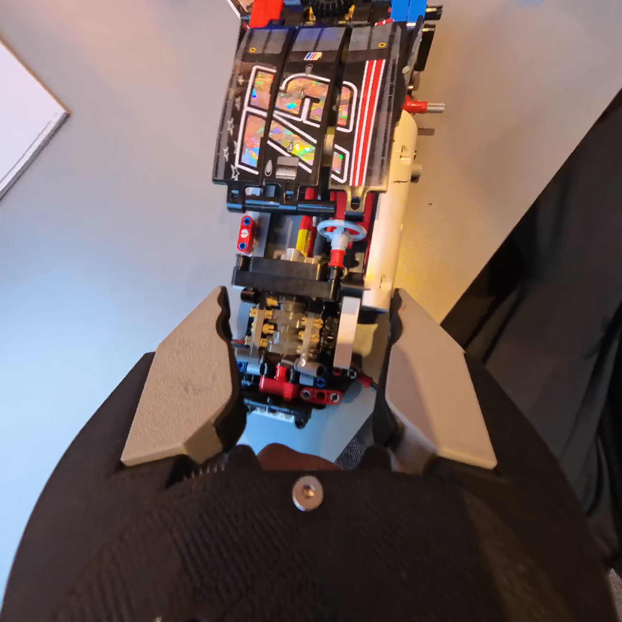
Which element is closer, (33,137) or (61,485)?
(61,485)

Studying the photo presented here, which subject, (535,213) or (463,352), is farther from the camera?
(535,213)

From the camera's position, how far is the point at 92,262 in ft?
0.676

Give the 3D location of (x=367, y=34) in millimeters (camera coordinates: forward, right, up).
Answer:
(115, 25, 121)

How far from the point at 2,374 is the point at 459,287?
354mm

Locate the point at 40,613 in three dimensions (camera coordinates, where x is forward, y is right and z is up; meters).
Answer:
(0.040, -0.041, -0.046)

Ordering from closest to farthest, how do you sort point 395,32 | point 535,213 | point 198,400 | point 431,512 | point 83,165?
point 431,512 → point 198,400 → point 395,32 → point 83,165 → point 535,213

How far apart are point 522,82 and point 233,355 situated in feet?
0.771

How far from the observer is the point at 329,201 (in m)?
0.118

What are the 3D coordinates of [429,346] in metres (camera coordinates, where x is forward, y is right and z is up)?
(0.090, 0.041, -0.012)

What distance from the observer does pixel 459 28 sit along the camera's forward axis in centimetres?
17.0

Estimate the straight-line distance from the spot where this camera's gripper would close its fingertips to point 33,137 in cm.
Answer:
27.3

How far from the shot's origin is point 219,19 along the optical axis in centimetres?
19.9

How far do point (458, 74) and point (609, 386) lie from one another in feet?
0.892

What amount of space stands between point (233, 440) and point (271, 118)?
128 mm

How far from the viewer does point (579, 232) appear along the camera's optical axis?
0.818 feet

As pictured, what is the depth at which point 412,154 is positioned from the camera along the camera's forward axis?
13.3 cm

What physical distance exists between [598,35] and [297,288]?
238 millimetres

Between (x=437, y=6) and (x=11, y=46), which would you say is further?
(x=11, y=46)

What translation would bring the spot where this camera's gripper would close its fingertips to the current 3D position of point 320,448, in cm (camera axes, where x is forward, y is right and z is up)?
(1.8, 0.7, -10.5)

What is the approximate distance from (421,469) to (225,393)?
55 millimetres

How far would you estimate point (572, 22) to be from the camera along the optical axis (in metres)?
0.160

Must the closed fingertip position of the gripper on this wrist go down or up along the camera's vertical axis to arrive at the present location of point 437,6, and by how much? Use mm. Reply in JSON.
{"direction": "up", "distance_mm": 133}

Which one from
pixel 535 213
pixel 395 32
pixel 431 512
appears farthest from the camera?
pixel 535 213

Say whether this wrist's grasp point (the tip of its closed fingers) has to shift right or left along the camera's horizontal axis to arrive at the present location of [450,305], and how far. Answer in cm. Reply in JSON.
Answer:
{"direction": "right", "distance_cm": 8.7}

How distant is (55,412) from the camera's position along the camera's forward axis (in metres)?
0.204

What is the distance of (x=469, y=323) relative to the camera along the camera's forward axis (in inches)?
11.64
